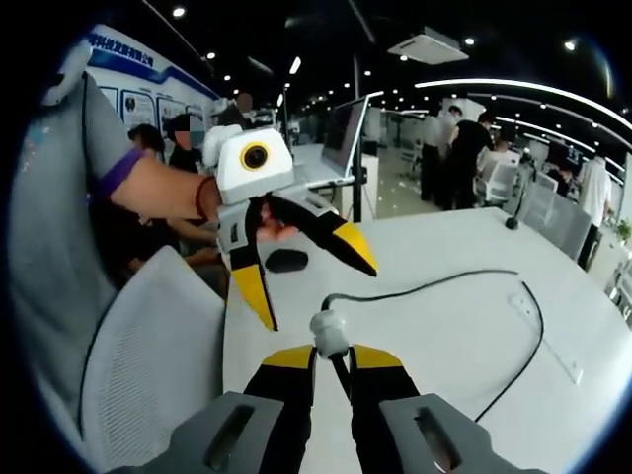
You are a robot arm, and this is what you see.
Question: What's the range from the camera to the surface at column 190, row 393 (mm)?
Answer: 194 mm

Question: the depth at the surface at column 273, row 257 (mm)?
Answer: 462 mm

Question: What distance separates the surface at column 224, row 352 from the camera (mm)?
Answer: 281 mm

